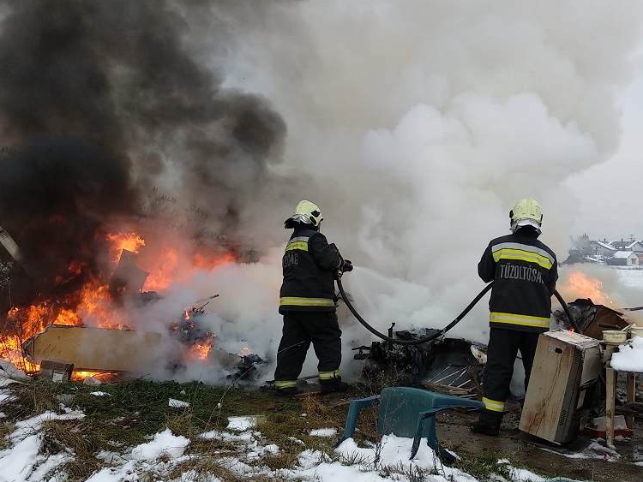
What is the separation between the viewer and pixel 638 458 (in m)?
3.67

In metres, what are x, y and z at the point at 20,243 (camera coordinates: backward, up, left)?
(-9.32, -0.05, 4.83)

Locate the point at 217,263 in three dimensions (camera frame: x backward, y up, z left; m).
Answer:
(-10.22, -0.42, 1.88)

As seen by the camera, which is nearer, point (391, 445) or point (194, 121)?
point (391, 445)

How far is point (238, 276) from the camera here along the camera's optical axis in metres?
8.27

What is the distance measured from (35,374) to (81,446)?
3.09 meters

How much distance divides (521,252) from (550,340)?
822 mm

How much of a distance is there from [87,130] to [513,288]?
8.85 metres

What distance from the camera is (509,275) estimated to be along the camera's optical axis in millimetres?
4547

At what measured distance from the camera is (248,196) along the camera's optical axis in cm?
1185

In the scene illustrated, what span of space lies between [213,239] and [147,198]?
1.56 m

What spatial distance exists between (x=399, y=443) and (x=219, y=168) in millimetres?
9093

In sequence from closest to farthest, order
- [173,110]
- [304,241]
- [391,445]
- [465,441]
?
[391,445], [465,441], [304,241], [173,110]

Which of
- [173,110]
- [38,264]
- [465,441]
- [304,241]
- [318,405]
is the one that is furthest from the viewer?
[173,110]

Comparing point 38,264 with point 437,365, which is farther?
point 38,264

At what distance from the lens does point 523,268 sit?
14.8 ft

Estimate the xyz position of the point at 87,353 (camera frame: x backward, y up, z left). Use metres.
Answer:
(-6.63, -1.32, 2.71)

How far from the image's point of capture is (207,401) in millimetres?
5139

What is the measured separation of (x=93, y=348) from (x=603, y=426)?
5.52 meters

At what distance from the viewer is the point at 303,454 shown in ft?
11.6

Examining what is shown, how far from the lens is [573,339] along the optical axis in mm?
4081

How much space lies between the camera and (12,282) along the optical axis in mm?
8980
